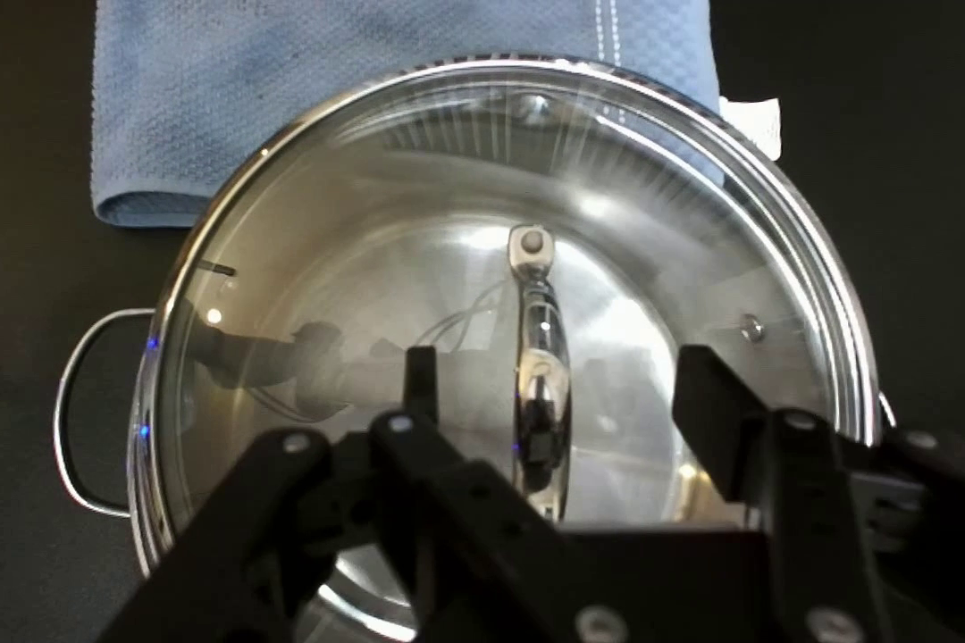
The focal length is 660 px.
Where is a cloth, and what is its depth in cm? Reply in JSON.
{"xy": [214, 68], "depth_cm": 34.0}
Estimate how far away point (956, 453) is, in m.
0.111
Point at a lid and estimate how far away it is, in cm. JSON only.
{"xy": [576, 132], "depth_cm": 21.0}
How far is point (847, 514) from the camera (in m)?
0.090
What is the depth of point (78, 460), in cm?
32.5
